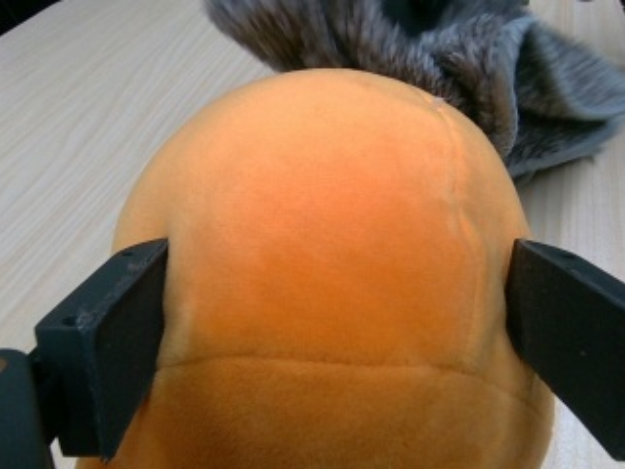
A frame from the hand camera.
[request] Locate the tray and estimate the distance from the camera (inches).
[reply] Tray not visible.
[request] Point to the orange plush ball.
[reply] x=329, y=255
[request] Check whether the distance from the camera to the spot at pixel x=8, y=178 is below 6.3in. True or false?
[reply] False.
